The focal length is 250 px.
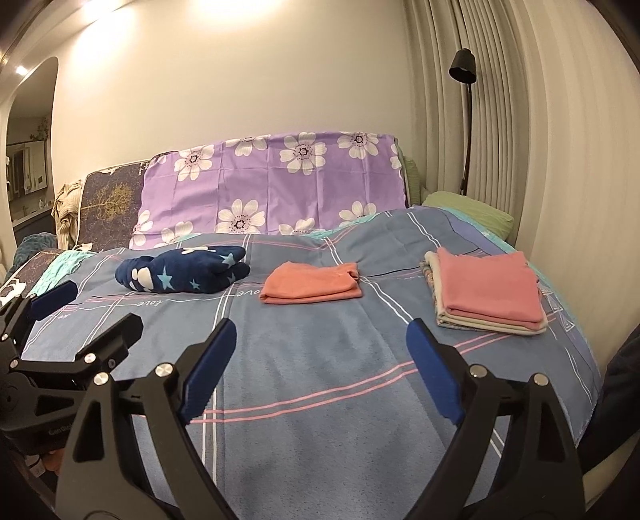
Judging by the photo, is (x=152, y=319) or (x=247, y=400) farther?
(x=152, y=319)

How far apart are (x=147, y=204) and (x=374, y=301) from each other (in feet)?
4.07

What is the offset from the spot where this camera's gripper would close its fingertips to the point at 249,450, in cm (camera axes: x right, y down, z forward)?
(-7.7, 17.5, 6.4)

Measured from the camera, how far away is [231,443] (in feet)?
0.65

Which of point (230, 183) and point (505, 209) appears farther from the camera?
point (230, 183)

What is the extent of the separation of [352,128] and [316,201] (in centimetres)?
56.1

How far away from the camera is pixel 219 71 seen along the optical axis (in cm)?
106.6

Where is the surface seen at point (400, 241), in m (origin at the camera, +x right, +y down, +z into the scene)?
(0.256, -0.038, 0.768)

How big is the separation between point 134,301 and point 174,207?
76.3 cm

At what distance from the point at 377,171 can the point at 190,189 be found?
3.213 ft

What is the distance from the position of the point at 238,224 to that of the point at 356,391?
99.6 centimetres

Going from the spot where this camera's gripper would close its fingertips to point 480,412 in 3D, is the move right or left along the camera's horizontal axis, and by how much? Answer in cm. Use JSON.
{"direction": "right", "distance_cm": 4.8}

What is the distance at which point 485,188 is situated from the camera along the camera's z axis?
94.7 centimetres

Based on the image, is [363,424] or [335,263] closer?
[363,424]

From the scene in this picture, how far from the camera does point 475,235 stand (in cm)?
72.1

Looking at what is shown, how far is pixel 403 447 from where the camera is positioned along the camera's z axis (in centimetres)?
18.8

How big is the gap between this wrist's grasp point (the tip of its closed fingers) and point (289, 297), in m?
0.34

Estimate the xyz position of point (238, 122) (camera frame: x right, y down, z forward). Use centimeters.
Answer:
(-46.5, -73.6, 119.0)

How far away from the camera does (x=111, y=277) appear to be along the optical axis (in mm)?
626

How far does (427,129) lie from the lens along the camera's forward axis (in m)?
1.29

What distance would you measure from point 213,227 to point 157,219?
32.6 cm

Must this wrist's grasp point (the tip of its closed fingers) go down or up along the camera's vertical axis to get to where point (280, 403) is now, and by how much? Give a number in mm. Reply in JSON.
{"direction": "down", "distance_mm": 147}

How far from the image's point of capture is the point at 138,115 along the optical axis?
101.7 cm

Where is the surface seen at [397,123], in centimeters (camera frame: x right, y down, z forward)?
(50.1, -84.9, 139.7)

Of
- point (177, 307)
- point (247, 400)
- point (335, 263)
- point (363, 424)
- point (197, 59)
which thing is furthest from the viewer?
point (197, 59)

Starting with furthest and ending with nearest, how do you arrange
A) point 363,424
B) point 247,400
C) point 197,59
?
point 197,59
point 247,400
point 363,424

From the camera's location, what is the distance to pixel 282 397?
0.27 meters
